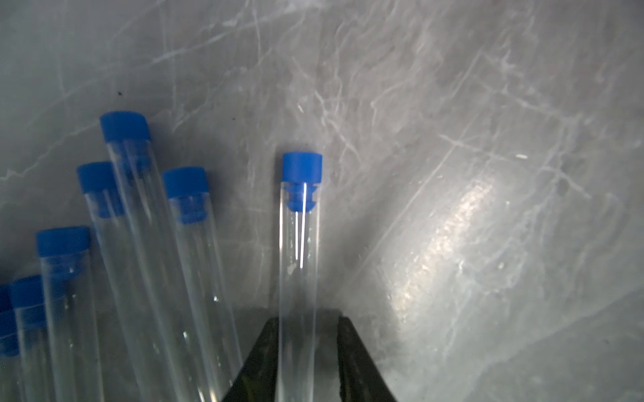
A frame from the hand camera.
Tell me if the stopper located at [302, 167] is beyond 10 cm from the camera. no
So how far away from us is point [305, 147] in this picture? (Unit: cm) 9.1
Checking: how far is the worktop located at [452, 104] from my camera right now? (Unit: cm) 8.4
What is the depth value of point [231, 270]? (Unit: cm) 9.7
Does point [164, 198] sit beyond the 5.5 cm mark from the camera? yes
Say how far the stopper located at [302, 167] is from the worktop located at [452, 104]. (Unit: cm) 6.1
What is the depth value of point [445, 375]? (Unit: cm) 9.0
